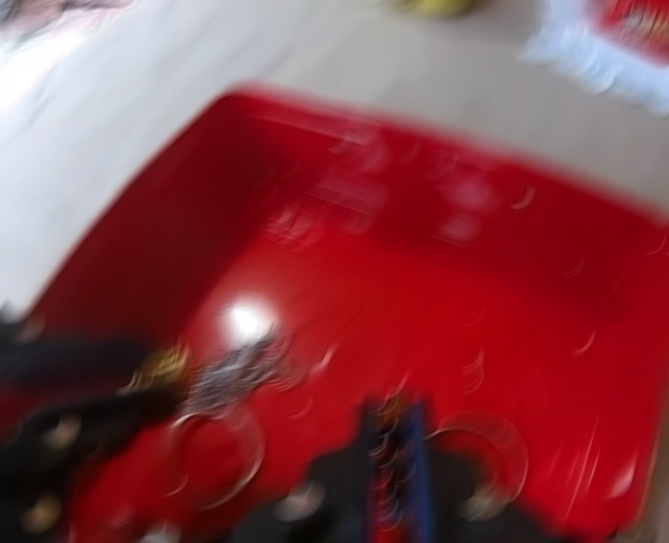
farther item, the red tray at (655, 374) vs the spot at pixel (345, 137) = The spot at pixel (345, 137).
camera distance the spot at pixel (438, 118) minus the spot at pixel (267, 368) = 0.096 meters.
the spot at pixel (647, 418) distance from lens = 0.127 meters.
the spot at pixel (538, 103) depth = 0.321 meters.
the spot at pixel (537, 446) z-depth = 0.183 meters.
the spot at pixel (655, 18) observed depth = 0.306 meters.
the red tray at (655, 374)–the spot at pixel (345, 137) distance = 0.185 meters.
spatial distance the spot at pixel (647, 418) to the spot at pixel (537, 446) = 0.065 meters.
